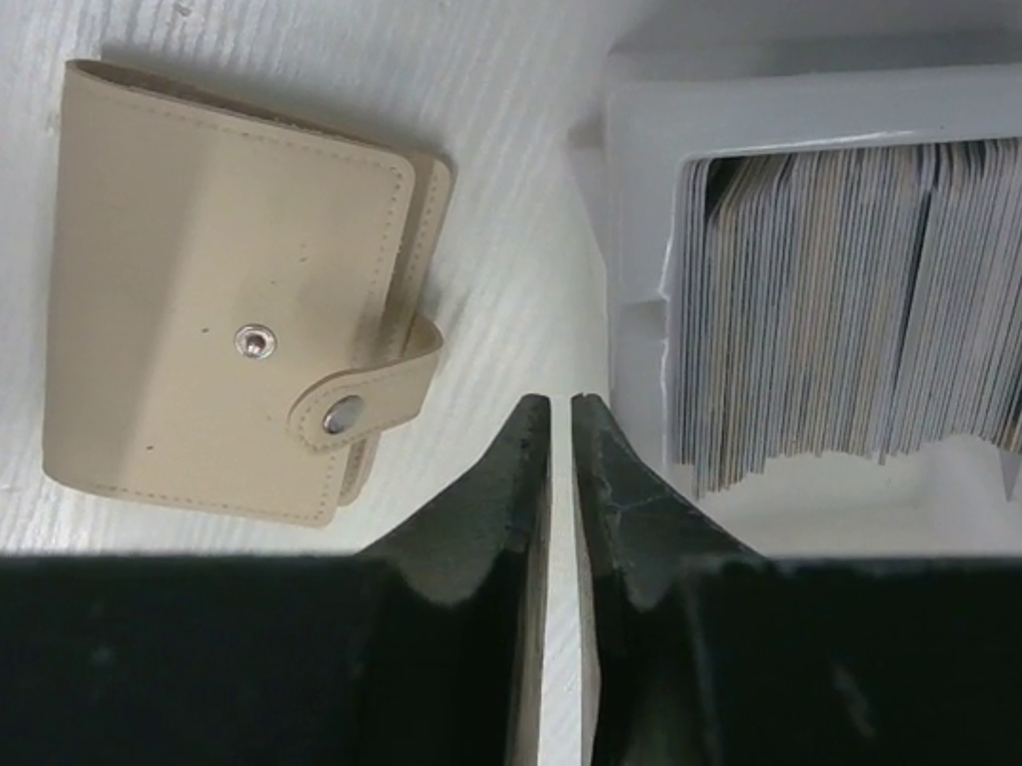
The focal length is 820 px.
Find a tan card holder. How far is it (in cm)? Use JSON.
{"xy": [244, 346], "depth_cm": 18.8}
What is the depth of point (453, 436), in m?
0.227
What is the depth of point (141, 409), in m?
0.193
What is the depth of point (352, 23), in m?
0.174
